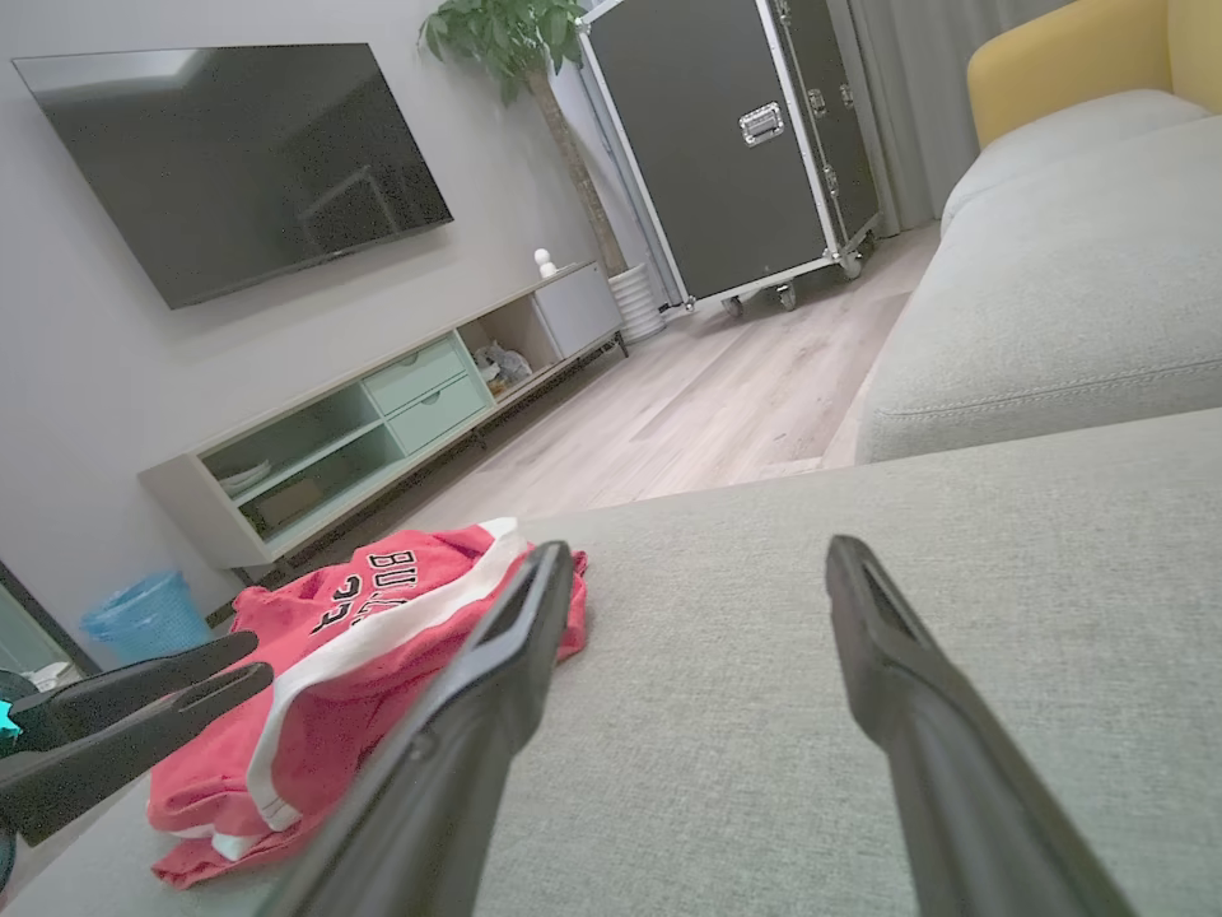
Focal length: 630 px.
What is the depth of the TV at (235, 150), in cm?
194.3
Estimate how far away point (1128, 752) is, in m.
0.170
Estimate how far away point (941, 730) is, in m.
0.068
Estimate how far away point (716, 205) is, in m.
2.500
